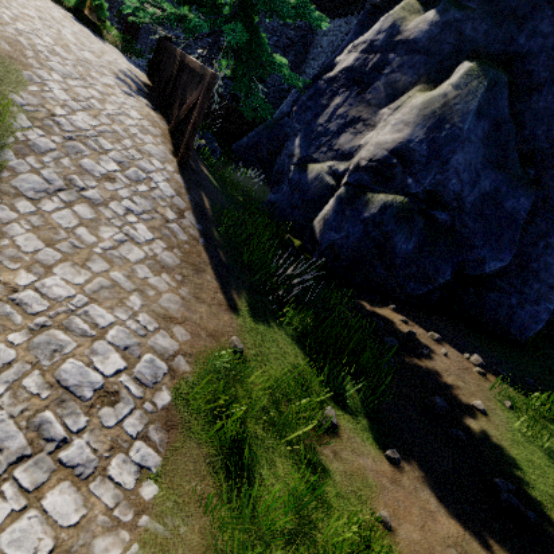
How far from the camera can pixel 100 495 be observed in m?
3.66

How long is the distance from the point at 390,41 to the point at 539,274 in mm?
7859

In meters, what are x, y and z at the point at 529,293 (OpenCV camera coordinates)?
(6.47, 0.37, 11.32)

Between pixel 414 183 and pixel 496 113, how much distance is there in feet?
9.35

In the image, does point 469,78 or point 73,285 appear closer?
point 73,285

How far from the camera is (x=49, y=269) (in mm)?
5119

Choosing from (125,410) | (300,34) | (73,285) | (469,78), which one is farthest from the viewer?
(300,34)

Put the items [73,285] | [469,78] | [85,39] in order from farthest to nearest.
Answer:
[85,39], [469,78], [73,285]

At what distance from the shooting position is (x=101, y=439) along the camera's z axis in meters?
3.97

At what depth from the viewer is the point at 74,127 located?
7.35 metres

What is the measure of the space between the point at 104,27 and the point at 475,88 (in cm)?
1305

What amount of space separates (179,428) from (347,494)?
1.97 m

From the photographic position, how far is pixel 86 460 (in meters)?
3.79

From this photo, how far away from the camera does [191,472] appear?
4201 millimetres

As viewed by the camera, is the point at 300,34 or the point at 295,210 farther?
the point at 300,34

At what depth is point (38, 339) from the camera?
4357 millimetres

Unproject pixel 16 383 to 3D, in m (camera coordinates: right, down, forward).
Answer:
(-2.37, 0.95, 3.95)

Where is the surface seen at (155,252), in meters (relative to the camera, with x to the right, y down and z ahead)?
(-1.82, -0.40, 6.33)

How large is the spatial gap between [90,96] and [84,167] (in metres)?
2.70

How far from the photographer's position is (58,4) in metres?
13.6

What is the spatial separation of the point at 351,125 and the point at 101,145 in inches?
289

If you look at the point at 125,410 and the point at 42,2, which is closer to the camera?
the point at 125,410

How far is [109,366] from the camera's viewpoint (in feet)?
14.7
